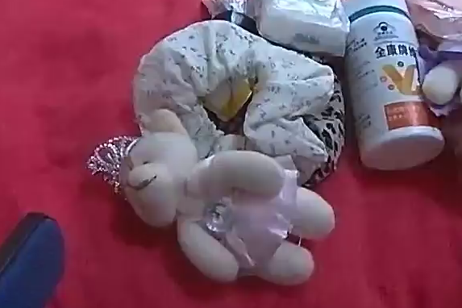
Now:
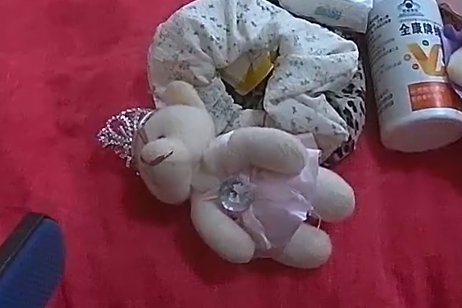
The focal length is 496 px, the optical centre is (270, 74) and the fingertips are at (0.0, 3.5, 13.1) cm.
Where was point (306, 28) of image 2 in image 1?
[283, 55]
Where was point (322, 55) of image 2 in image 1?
[298, 80]
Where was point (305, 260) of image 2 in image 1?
[288, 276]
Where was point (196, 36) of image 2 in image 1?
[177, 66]
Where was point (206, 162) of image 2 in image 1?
[190, 186]
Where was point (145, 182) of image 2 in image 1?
[132, 207]
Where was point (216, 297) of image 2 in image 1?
out of view
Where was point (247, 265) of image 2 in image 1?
[232, 283]
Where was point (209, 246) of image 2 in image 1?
[195, 266]
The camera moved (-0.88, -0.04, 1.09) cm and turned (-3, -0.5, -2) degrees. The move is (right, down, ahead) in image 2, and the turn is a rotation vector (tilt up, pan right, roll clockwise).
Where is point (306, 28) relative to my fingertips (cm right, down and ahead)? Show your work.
Same point in image 1: (283, 55)
Lens distortion: small
Without the rotation = (283, 55) rotated by (3, 0.5, 2) degrees = (288, 29)
Disparity in x = 288 - 306 = -18 px
Pixels from centre = 288 - 270 = 18 px
Depth = (focal length * move right - pixels from centre * move ahead) / disparity = (496 * (-0.88) - 18 * 1.09) / (-18) = (-436.48 - 19.62) / (-18) = -456.1 / (-18) = 25.3 cm
Right of the camera = (x - centre x) * depth / focal length = (306 - 270) * 25.3 / 496 = 1.8 cm
Down from the camera = (y - centre y) * depth / focal length = (28 - 74) * 25.3 / 496 = -2.3 cm
Offset = (right, down, depth) - fingertips = (1.8, -2.3, 25.3) - (0.0, 3.5, 13.1) = (1.8, -5.8, 12.2) cm
Between the fingers? no
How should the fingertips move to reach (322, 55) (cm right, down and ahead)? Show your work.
Same point in image 1: (298, 80)
Lens distortion: small
Without the rotation = (298, 80) rotated by (3, 0.5, 2) degrees = (303, 55)
Disparity in x = 303 - 322 = -19 px
Pixels from centre = 303 - 270 = 33 px
Depth = (focal length * move right - pixels from centre * move ahead) / disparity = (496 * (-0.88) - 33 * 1.09) / (-19) = (-436.48 - 35.97) / (-19) = -472.45 / (-19) = 24.9 cm
Right of the camera = (x - centre x) * depth / focal length = (322 - 270) * 24.9 / 496 = 2.6 cm
Down from the camera = (y - centre y) * depth / focal length = (55 - 74) * 24.9 / 496 = -1.0 cm
Offset = (right, down, depth) - fingertips = (2.6, -1.0, 24.9) - (0.0, 3.5, 13.1) = (2.6, -4.5, 11.8) cm
Between the fingers? no
